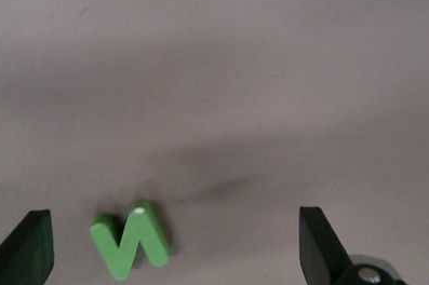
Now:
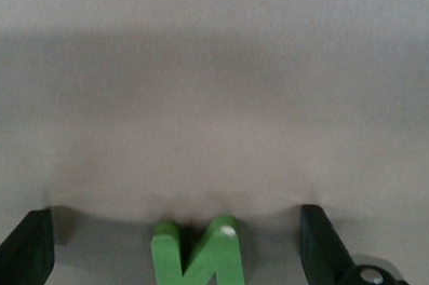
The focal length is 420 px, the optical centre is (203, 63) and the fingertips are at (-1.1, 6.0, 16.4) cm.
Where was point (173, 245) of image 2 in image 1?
[106, 228]
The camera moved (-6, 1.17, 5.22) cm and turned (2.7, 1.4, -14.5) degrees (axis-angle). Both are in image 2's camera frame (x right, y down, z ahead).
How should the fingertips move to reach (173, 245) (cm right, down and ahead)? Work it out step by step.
Same point in image 1: (106, 228)
Lens distortion: small
Without the rotation = (106, 228) rotated by (-2.7, -1.4, 14.5) degrees = (51, 220)
Shift in x = 51 − 173 = -122 px
Pixels from centre = 51 − 203 = -152 px
Depth = (focal length × move right − pixels from centre × move ahead) ÷ shift = (420 × (-6) − (-152) × 5.22) ÷ (-122) = (-2520 − (-793.44)) ÷ (-122) = -1726.56 ÷ (-122) = 14.2 cm
Right of the camera = (x − centre x) × depth ÷ focal length = (173 − 203) × 14.2 ÷ 420 = -1.0 cm
Down from the camera = (y − centre y) × depth ÷ focal length = (245 − 63) × 14.2 ÷ 420 = 6.2 cm
From the fingertips = (right, down, depth) − fingertips = (-1.0, 6.2, 14.2) − (-1.1, 6.0, 16.4) = (0.1, 0.2, -2.2) cm
Is that point where the fingertips would close? yes
